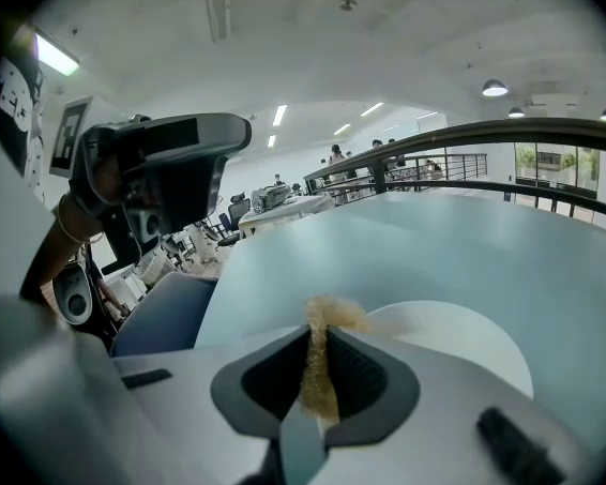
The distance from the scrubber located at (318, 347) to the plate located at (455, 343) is 11.7 centimeters.
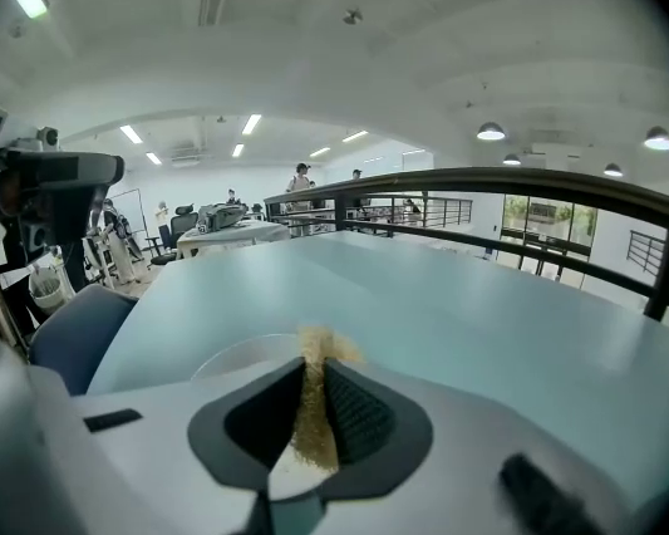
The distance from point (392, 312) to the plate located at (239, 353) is 22.0 centimeters.
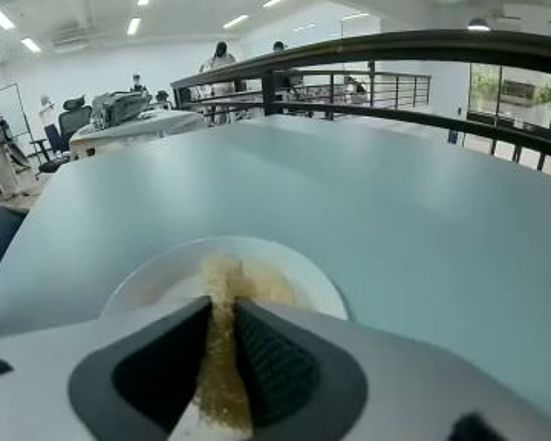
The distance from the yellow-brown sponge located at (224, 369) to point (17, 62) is 738.9 centimeters.
